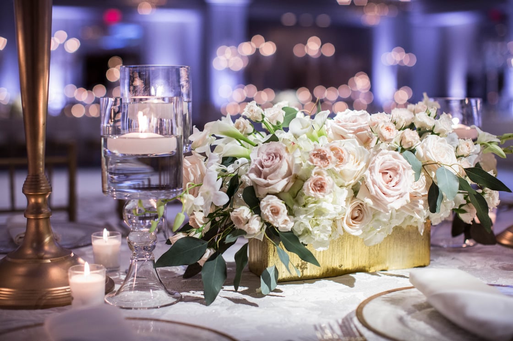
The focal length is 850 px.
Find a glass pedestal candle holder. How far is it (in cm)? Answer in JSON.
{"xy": [141, 185], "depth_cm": 101.7}
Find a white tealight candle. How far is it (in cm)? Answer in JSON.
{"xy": [141, 144], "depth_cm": 101.3}
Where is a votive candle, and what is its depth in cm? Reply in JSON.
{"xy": [87, 284], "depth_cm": 98.8}
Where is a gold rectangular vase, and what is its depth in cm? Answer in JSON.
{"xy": [348, 255], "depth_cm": 119.8}
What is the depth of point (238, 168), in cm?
112.4
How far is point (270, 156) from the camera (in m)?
1.060
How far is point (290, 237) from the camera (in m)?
1.062
